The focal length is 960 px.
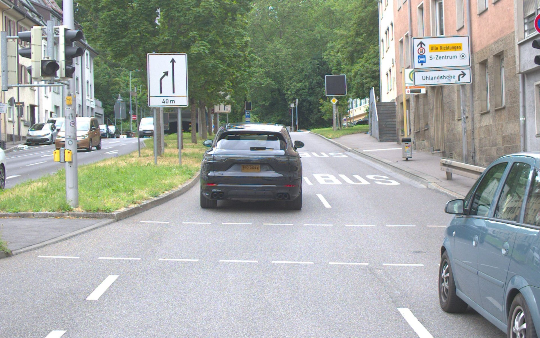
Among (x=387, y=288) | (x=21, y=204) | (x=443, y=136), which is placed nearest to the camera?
(x=387, y=288)

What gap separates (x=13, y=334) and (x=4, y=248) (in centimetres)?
446

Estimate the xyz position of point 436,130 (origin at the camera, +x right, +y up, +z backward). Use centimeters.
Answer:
(677, 139, -3865)

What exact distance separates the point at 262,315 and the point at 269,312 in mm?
178

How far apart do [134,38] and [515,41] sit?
12642mm

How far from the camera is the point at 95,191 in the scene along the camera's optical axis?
1959 centimetres

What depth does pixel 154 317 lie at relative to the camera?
871 centimetres

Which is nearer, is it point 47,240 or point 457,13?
point 47,240

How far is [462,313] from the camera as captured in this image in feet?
28.4

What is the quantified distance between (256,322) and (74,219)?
26.9 feet

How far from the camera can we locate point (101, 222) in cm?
1572

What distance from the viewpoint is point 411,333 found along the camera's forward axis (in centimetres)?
837

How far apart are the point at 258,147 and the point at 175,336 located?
9.72 meters

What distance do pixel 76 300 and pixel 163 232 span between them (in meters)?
5.54

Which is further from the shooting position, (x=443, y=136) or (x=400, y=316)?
(x=443, y=136)

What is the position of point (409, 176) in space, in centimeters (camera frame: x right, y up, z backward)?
(424, -31, -2882)

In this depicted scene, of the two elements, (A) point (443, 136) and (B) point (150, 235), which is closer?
(B) point (150, 235)

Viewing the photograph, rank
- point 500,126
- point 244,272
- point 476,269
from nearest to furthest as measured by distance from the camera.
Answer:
point 476,269 < point 244,272 < point 500,126

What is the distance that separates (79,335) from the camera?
787cm

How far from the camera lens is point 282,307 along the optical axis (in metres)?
9.45

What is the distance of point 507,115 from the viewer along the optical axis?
27218 mm

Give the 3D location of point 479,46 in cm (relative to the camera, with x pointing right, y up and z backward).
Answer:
(658, 367, -2998)

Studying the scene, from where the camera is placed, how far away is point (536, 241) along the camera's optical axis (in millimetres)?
6491
